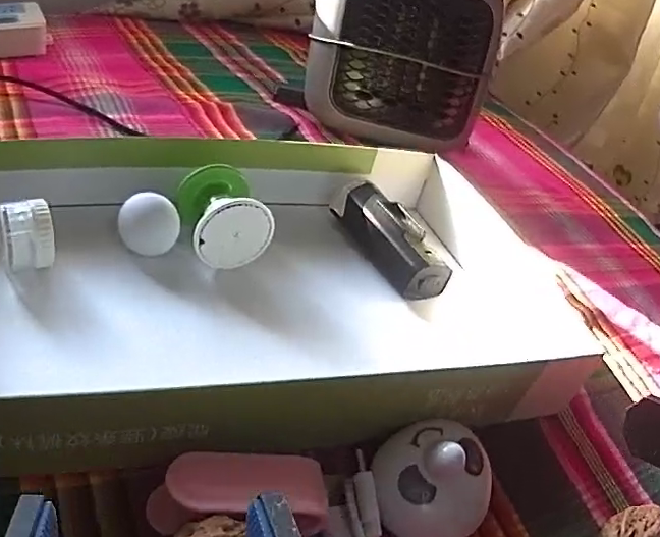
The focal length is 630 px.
- depth of the box at column 252, row 419 (centimetres): 17.5
- farther from viewpoint the point at column 429, row 64 vs the point at column 109, row 199: point at column 429, row 64
- true distance the point at column 309, row 369 to the box at column 252, row 419 (centimetres): 5.5
